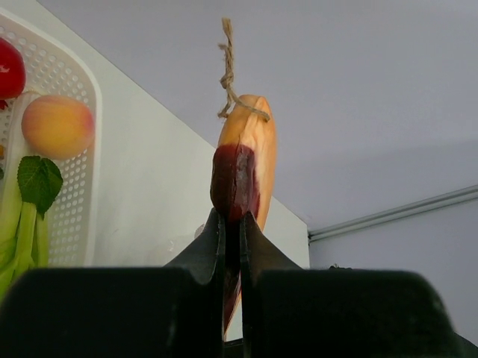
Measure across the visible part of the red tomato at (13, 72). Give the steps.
True size ≈ 6.1 cm
Endpoints: (13, 45), (13, 98)
Apparent size = 98 - 45 = 53 px
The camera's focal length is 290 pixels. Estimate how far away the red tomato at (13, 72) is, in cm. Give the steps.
Distance from the camera = focal length · true size / apparent size = 290 · 6.1 / 53 = 33.4 cm
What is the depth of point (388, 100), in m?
0.582
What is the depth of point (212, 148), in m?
0.726
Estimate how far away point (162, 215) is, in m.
0.530
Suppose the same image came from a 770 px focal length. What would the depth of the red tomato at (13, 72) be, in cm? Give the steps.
Distance from the camera = focal length · true size / apparent size = 770 · 6.1 / 53 = 88.6 cm
